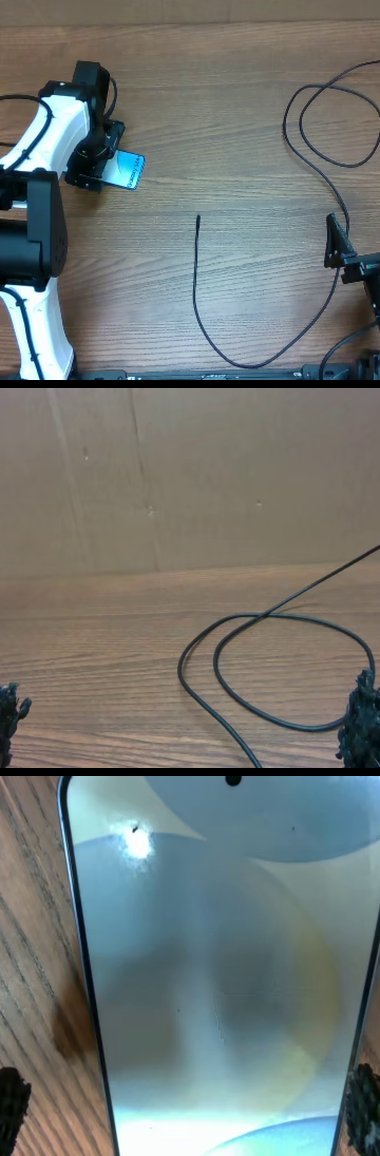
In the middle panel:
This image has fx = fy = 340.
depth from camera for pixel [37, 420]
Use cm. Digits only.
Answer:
58.5
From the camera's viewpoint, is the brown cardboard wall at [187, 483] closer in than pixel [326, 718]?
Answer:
no
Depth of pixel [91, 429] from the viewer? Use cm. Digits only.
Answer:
57.8
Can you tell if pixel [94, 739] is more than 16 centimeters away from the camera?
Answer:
yes
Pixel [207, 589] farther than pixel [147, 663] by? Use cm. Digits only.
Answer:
15.3
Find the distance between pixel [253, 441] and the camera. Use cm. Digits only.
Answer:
54.5
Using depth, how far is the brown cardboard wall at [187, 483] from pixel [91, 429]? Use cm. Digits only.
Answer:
18.7
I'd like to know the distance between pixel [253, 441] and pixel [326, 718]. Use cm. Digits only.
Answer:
41.6
